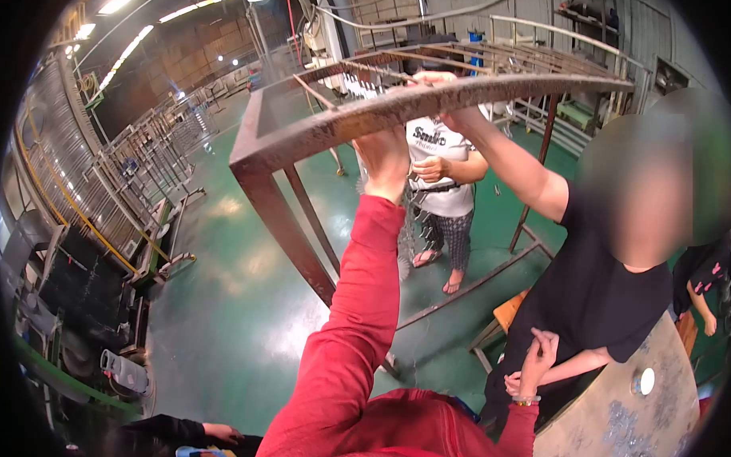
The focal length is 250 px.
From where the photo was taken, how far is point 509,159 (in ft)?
1.131

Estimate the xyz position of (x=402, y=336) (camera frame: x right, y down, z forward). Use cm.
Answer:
(22.6, 68.1, 142.6)

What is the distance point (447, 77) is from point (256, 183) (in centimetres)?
27.6

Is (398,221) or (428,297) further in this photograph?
(428,297)

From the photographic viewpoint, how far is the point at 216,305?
175.8 cm

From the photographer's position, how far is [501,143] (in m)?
0.325

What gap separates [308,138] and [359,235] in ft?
0.472

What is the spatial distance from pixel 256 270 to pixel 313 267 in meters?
1.859

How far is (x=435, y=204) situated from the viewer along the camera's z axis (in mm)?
1026

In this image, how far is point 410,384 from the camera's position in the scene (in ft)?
3.968

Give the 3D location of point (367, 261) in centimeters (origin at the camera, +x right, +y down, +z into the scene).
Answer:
(0.2, 4.2, 31.4)

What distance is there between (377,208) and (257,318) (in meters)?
1.767

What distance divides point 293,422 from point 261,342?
1.692 meters

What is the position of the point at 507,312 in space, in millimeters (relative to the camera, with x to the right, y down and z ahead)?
(552, 325, 803)

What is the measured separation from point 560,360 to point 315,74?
0.978 m

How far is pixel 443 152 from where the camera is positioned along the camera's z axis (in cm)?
85.0

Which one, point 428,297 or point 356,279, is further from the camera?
point 428,297

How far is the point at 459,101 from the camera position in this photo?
0.234 metres

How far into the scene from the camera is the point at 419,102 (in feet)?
0.723

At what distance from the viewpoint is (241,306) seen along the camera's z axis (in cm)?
174.1
